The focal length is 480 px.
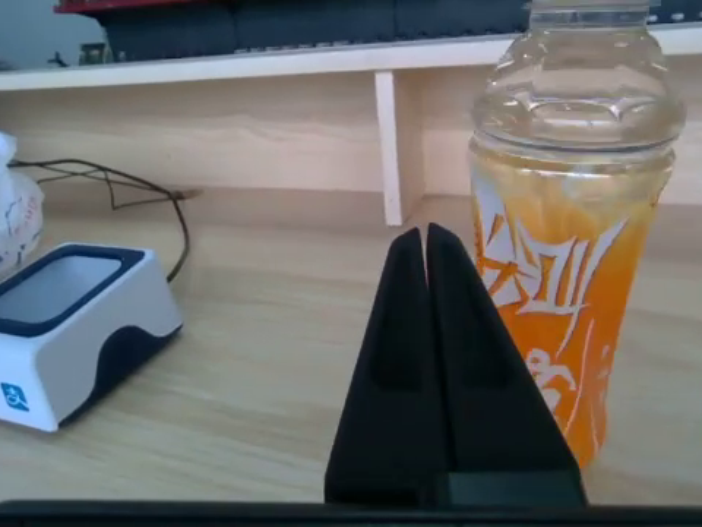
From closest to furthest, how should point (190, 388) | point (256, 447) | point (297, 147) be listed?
point (256, 447) → point (190, 388) → point (297, 147)

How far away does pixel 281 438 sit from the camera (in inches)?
10.37

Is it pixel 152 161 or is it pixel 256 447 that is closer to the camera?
pixel 256 447

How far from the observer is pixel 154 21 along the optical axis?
6.357 feet

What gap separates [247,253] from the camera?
19.06 inches

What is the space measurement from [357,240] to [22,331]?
0.276 m

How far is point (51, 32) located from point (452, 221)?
9.308 ft

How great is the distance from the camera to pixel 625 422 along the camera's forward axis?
237 mm

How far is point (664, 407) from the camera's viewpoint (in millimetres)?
242

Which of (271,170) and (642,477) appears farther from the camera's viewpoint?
(271,170)

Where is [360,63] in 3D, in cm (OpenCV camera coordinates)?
(0.9, -17.9, 42.7)

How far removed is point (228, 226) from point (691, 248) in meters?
0.458

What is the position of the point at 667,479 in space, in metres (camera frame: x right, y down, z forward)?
(0.146, 0.100, 0.208)

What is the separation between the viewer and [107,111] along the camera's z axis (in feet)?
2.363

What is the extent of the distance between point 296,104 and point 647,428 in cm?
49.7

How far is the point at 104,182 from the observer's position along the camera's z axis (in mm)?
775

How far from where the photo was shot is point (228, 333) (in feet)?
1.196

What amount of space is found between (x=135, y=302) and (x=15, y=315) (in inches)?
2.57

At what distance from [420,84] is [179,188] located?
0.402 m

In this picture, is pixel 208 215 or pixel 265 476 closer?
pixel 265 476

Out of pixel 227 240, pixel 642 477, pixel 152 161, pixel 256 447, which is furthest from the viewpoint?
pixel 152 161

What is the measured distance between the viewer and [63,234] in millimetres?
598

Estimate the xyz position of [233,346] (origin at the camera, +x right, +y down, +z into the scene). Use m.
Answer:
(-0.083, 0.059, 0.348)
